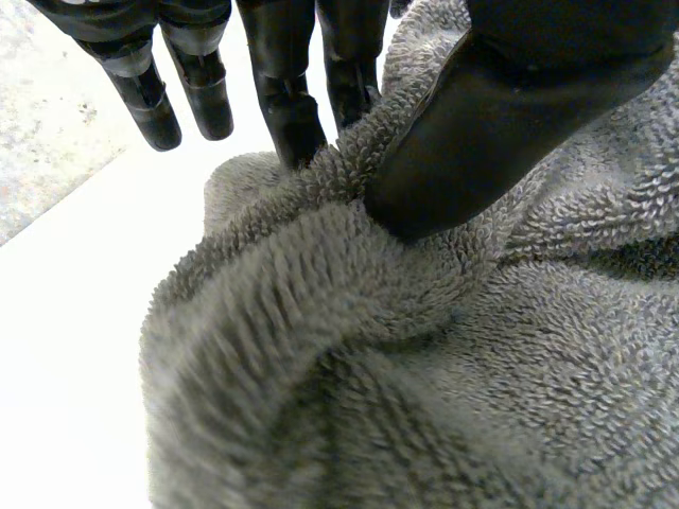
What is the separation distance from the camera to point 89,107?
0.584m

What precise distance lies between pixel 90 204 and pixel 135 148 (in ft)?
0.456

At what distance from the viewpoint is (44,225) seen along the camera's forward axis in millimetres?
504

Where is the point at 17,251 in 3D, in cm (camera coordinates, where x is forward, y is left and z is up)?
(46.6, 36.5, 0.7)

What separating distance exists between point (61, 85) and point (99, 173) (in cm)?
12.2

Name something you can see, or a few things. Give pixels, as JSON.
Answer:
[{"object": "towel", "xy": [350, 350]}]

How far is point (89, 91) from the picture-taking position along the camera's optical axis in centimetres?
58.4

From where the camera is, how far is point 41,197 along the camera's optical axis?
53.8 centimetres

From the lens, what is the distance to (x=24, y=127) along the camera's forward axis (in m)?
0.521

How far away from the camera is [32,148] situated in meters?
0.528

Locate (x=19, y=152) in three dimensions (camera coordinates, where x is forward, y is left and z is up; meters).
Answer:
(0.516, 0.402, 0.133)

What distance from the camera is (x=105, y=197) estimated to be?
505 mm

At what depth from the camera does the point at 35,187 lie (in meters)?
0.531
